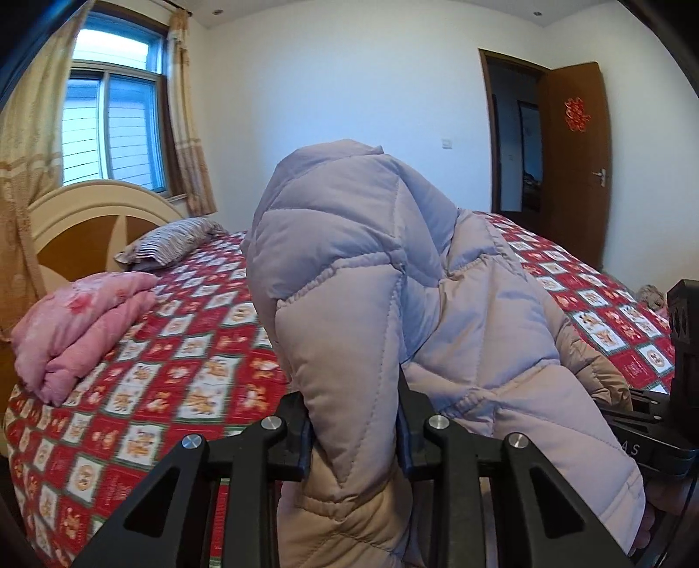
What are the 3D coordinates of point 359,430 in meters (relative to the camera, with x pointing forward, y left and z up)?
(0.077, -0.002, -0.040)

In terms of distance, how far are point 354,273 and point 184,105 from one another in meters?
2.110

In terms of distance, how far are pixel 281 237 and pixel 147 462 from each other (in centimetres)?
37.0

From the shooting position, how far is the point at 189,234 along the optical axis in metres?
1.138

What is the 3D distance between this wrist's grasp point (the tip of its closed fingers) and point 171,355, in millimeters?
504

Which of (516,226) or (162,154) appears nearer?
(516,226)

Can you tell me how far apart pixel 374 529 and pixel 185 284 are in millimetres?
938

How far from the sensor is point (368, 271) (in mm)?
98

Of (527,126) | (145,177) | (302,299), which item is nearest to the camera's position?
(302,299)

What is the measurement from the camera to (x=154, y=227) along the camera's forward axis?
1.197m

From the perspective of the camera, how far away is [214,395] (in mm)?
357

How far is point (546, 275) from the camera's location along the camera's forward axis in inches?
23.48

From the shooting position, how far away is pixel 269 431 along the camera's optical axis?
70 millimetres

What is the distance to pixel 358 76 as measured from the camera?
159.5cm

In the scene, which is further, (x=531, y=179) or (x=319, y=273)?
(x=531, y=179)

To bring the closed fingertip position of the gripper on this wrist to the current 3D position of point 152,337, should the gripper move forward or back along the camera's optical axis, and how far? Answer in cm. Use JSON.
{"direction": "forward", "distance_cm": 38.9}

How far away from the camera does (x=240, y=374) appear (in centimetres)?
40.1

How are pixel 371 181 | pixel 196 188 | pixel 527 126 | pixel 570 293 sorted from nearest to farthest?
1. pixel 371 181
2. pixel 570 293
3. pixel 196 188
4. pixel 527 126

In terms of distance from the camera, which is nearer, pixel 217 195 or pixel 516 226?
pixel 516 226

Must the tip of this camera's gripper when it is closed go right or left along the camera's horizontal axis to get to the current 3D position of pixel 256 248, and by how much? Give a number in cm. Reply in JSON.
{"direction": "left", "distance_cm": 4.1}

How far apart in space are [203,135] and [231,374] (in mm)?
2156

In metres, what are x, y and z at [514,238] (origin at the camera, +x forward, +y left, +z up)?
(0.863, -0.611, 0.235)

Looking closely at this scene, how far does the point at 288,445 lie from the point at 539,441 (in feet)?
0.349

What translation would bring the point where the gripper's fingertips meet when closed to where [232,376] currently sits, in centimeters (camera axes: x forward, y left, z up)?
(26.6, 19.5, -8.8)

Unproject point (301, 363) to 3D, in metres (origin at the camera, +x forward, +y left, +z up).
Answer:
(0.087, 0.017, -0.020)

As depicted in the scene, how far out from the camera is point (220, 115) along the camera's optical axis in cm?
162.3

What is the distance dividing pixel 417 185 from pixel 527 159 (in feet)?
15.251
